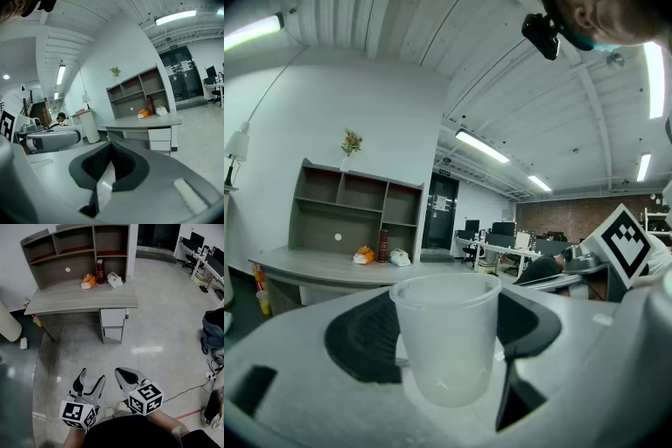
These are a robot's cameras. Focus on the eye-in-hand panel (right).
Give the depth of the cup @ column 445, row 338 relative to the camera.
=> 0.05 m
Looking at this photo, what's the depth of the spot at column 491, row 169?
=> 3.54 m
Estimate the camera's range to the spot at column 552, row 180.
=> 3.37 m
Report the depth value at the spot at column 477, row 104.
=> 1.58 m
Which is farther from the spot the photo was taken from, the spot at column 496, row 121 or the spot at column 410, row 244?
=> the spot at column 496, row 121
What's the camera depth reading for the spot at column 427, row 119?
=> 1.07 m
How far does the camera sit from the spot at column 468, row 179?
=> 4.05 m
